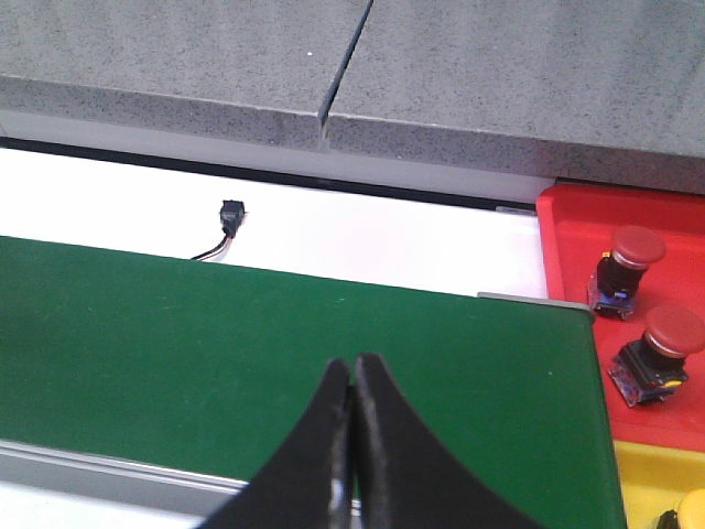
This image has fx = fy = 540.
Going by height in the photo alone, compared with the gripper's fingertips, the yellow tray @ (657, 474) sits lower.
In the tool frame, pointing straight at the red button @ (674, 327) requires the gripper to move down.
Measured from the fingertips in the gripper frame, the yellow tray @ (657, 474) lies 7.6 inches right, 7.3 inches down and 7.2 inches forward.
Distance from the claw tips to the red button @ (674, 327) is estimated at 12.4 inches.
